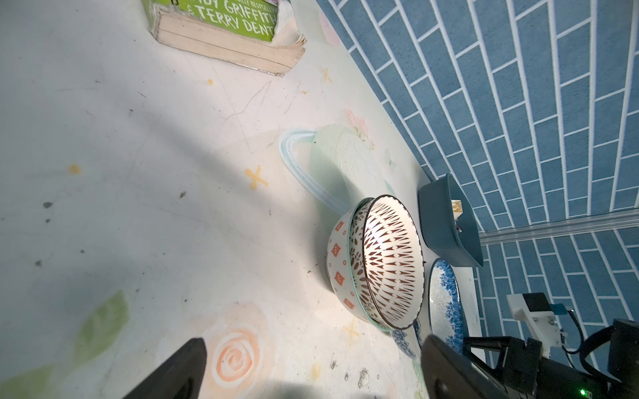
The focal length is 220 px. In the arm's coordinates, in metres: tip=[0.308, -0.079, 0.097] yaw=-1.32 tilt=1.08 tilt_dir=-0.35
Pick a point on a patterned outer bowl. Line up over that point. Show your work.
Patterned outer bowl: at (338, 266)
Going straight down, the gripper lands at: (218, 325)
Offset right in the image ≈ 0.077 m
Offset up in the image ≈ 0.039 m
Image right, in the arm's axes = (cos(yaw), sin(yaw)) = (cos(-1.32), sin(-1.32)) = (0.248, -0.969)
Image up, in the arm's axes = (-sin(yaw), cos(yaw)) = (0.969, 0.248)
Move = offset right * image right + offset up * image up = 0.077 * (0.248, -0.969) + 0.039 * (0.969, 0.248) = (0.057, -0.065) m
Target = tip + move = (0.308, -0.079) + (0.057, -0.065) = (0.365, -0.144) m
Length of the move = sqrt(0.057^2 + (-0.065)^2) = 0.086 m
Lined up before the move (within 0.02 m)? 0.086 >= 0.02, so no
